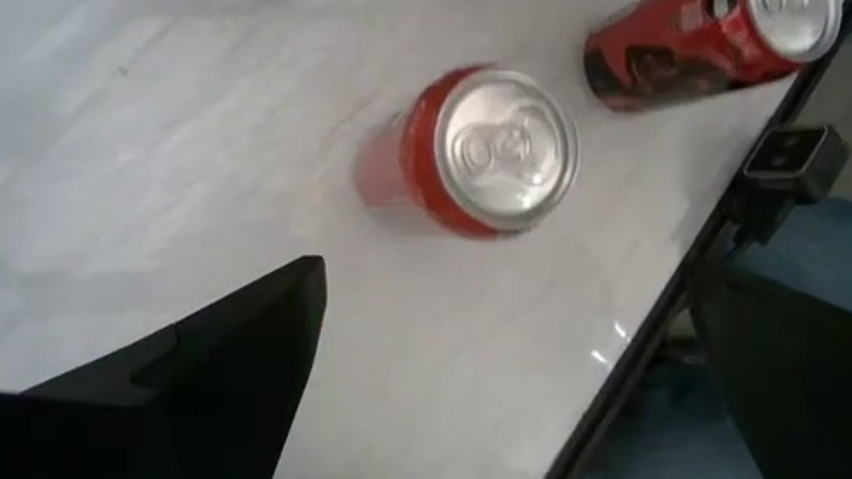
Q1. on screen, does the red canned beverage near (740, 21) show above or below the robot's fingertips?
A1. above

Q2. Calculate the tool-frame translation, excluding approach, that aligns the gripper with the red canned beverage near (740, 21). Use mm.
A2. 110 millimeters to the right, 39 millimeters up

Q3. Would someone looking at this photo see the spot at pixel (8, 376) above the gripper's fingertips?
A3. no

